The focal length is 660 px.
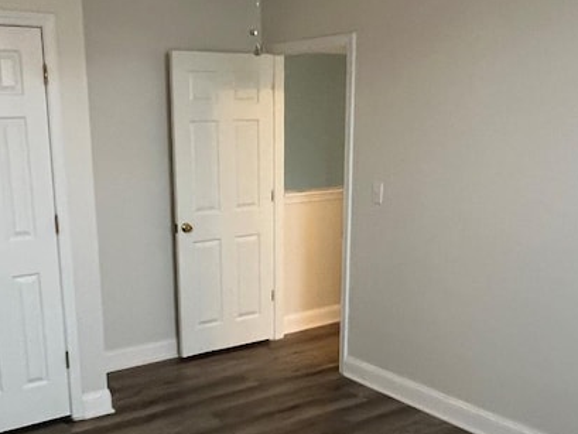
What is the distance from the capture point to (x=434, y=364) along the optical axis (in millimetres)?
3545

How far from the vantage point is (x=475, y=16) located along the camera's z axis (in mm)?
3188

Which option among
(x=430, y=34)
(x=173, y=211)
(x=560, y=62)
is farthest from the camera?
(x=173, y=211)

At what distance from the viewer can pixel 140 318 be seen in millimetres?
4199

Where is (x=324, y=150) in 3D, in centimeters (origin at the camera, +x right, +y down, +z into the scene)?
(27, -51, 517)

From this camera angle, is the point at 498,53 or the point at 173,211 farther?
the point at 173,211

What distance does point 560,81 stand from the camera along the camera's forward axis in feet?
9.44

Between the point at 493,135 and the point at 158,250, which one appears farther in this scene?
the point at 158,250

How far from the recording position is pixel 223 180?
4286mm

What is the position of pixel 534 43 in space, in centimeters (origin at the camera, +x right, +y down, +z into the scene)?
(105, -74, 296)

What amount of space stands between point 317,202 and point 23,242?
7.86ft

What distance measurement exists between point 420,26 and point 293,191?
1.77 metres

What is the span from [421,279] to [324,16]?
1657 millimetres

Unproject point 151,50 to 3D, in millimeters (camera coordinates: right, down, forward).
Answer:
(-836, -1011, 4046)

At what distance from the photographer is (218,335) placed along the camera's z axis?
174 inches

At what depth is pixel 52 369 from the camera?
3306mm

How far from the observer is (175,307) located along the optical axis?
14.2 ft

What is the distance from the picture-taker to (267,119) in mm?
4423

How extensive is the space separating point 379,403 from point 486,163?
1448mm

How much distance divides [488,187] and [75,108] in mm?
2023

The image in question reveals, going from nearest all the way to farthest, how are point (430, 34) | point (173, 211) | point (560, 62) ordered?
point (560, 62) < point (430, 34) < point (173, 211)

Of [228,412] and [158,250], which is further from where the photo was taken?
[158,250]

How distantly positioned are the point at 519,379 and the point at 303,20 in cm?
244
